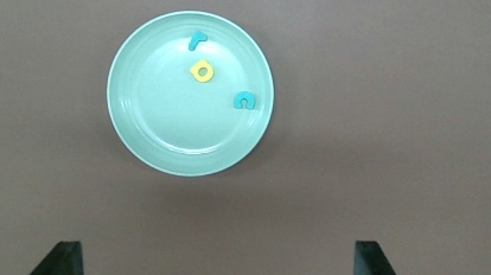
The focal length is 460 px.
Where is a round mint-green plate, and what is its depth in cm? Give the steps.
Pixel: (180, 122)
Opposite edges: (111, 119), (268, 67)
Size in the image = √((268 − 111)² + (119 − 67)²) = 165 px
Real size ≈ 19.8 cm
Distance from the camera = focal length × real size ÷ size in the image = 460 × 19.8 ÷ 165 = 55.2 cm
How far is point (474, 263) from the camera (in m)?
0.590
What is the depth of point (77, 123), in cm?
57.6
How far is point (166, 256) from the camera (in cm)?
58.7
